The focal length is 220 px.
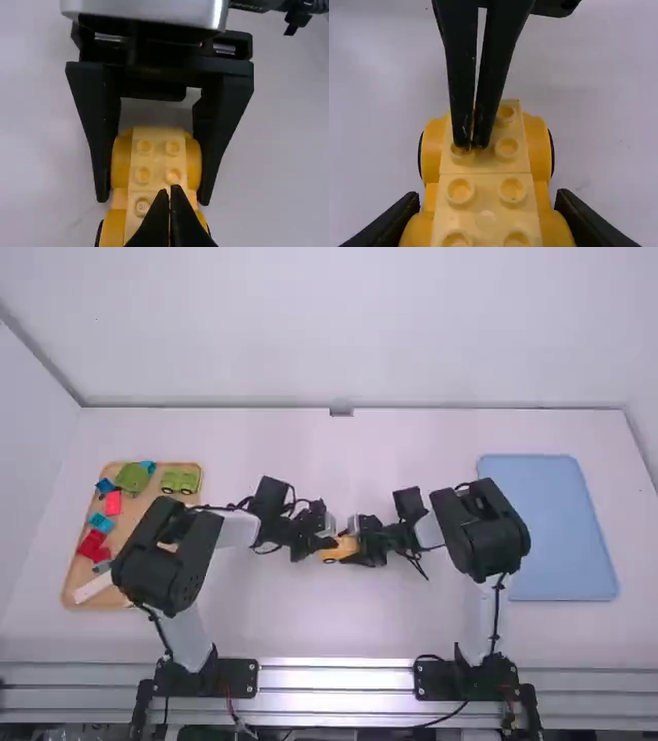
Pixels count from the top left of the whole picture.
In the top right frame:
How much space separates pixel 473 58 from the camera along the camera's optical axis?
62mm

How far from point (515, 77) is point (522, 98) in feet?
0.081

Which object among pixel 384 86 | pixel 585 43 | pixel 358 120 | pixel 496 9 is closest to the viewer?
pixel 496 9

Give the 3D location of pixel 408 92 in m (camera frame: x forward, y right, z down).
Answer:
(0.165, -0.063, -0.023)

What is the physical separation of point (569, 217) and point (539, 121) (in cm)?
3.9

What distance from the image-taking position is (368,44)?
0.690 feet

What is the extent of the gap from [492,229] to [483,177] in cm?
1.6

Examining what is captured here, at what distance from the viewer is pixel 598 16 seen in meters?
0.248

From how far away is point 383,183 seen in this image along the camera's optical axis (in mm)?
118

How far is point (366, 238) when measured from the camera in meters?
0.058

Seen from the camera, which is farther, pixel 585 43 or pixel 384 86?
pixel 585 43

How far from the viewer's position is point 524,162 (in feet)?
0.244

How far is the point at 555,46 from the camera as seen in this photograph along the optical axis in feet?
0.677

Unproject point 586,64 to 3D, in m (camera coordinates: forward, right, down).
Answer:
(0.187, 0.078, -0.049)

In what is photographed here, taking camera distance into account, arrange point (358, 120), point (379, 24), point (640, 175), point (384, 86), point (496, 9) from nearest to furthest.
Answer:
1. point (496, 9)
2. point (640, 175)
3. point (358, 120)
4. point (384, 86)
5. point (379, 24)

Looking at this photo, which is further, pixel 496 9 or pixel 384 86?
pixel 384 86

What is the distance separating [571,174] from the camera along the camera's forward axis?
12.2cm

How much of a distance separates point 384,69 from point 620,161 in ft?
0.611

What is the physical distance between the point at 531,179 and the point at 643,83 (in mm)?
153

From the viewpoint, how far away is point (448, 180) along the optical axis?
70 millimetres

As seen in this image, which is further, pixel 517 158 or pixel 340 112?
pixel 340 112

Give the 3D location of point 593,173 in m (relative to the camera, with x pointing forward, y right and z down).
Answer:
(0.122, 0.055, 0.027)
